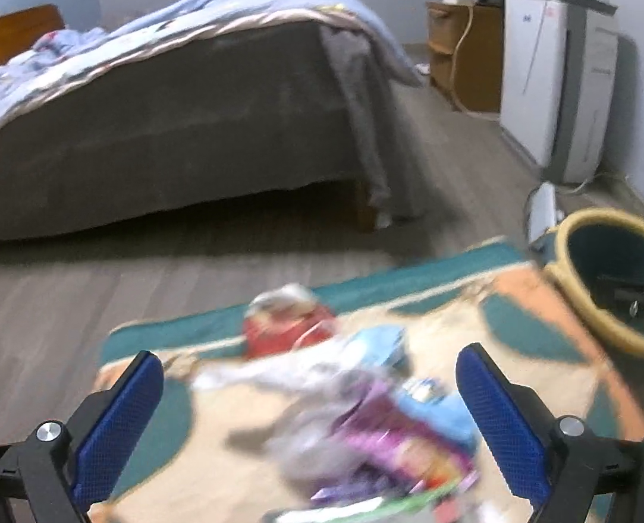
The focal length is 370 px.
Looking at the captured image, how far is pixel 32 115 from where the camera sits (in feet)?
2.23

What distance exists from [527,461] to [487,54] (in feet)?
5.41

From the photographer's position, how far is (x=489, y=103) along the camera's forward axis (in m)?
1.41

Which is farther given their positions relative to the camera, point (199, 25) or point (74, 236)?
point (74, 236)

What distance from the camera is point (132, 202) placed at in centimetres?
81.8

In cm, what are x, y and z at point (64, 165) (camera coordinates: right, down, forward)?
(-66.5, -24.4, 75.3)

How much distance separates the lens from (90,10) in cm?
218.4

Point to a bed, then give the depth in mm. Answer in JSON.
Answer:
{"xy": [169, 119], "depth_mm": 695}

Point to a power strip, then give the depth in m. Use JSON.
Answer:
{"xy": [540, 208], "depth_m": 0.789}

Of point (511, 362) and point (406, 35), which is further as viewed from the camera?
point (406, 35)

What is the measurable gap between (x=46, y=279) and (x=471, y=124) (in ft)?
5.30

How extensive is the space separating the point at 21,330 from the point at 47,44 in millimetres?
1708

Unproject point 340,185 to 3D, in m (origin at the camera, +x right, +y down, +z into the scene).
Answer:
(0.053, -0.218, 1.034)

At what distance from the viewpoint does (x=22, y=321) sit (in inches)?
28.06

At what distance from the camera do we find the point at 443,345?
33.5 cm

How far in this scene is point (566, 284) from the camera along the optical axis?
33.4 centimetres

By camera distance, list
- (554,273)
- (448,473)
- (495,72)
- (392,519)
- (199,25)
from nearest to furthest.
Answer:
(392,519) < (448,473) < (554,273) < (199,25) < (495,72)

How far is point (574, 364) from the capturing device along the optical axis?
11.18 inches

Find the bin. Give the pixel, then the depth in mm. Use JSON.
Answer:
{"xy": [609, 268], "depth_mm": 438}

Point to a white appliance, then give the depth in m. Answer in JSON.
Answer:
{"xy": [561, 90], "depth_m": 0.776}

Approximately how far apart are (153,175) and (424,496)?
0.81 meters
